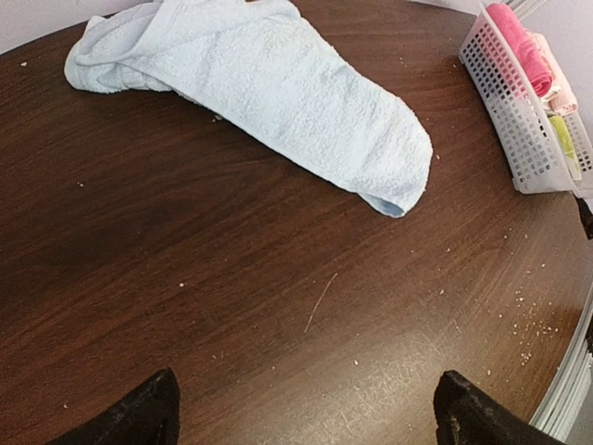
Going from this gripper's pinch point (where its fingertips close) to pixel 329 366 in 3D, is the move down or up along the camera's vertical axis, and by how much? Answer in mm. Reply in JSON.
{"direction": "down", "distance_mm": 54}

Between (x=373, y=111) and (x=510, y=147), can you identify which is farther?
(x=510, y=147)

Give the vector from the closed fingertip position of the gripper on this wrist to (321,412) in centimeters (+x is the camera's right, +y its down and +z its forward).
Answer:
(1.2, 9.1, 12.8)

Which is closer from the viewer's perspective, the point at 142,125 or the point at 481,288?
the point at 142,125

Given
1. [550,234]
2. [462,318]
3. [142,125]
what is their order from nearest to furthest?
[142,125] → [462,318] → [550,234]

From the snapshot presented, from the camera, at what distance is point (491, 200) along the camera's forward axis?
37.1cm

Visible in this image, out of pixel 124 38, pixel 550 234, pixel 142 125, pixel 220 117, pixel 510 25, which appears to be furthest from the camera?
pixel 550 234

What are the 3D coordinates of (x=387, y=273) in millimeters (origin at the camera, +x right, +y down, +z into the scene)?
(76, 37, 275)

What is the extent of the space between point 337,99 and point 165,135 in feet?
0.493

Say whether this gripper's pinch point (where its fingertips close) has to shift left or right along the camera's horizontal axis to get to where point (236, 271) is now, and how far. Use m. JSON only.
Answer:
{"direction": "left", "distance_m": 0.051}

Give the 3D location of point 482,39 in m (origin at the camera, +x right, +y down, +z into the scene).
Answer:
(0.294, -0.318, 0.390)

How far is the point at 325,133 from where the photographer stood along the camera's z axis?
256 mm

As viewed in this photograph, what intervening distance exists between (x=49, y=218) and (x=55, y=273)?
0.042 meters

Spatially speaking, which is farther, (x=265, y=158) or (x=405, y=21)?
(x=405, y=21)

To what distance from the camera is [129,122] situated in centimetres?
21.7

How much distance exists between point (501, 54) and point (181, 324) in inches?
21.39

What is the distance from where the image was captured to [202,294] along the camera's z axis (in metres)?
0.212

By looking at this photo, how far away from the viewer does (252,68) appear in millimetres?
227

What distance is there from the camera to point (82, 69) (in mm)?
183

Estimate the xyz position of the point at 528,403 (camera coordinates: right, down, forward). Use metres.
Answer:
(0.325, 0.248, 0.324)

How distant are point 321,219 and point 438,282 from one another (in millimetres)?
143

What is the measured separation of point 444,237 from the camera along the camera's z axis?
0.315 meters

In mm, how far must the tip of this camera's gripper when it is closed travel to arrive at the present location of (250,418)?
143

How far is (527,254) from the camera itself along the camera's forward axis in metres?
0.384

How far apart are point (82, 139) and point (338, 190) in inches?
8.87

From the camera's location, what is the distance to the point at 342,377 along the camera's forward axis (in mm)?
235

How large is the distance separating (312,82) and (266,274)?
0.168m
